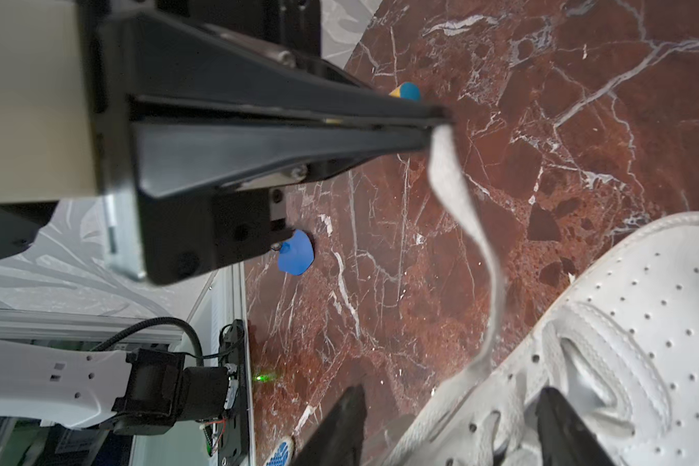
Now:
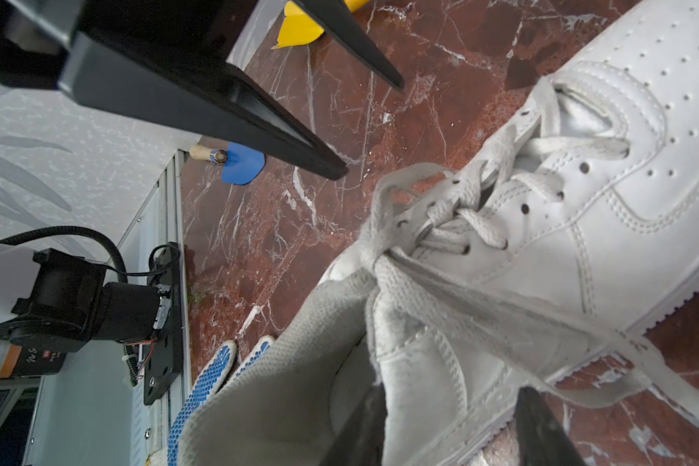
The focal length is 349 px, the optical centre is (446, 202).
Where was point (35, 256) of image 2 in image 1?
[128, 358]
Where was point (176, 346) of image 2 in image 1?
[243, 428]
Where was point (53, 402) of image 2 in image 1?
[144, 450]
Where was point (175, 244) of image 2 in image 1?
[240, 322]
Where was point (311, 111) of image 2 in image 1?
[352, 214]
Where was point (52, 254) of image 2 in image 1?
[140, 353]
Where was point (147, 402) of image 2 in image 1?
out of view
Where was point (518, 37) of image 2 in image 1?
[539, 183]
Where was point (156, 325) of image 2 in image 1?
[226, 405]
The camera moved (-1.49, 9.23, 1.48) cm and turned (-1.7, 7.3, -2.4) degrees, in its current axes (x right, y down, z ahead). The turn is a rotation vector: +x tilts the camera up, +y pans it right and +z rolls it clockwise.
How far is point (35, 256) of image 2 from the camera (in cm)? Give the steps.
Same point in image 1: (128, 358)
Lens distortion: small, but non-square pixels can throw off triangulation
Estimated depth ≈ 34.6 cm
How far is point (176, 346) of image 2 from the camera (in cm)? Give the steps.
Same point in image 1: (243, 428)
Lens distortion: small, but non-square pixels can throw off triangulation
Estimated depth ≈ 41.0 cm
